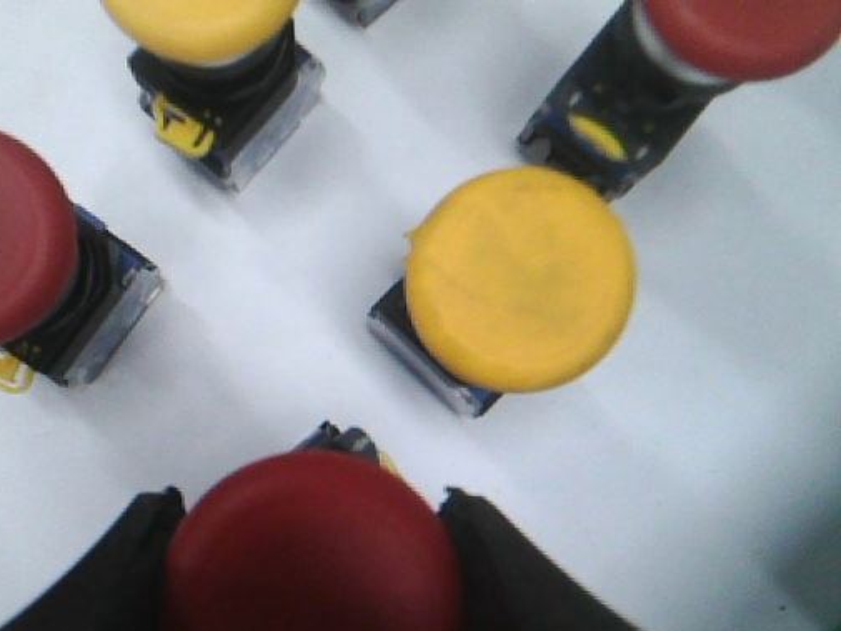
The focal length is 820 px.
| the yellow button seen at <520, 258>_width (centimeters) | 3.8 |
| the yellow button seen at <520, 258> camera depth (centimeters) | 13.7 |
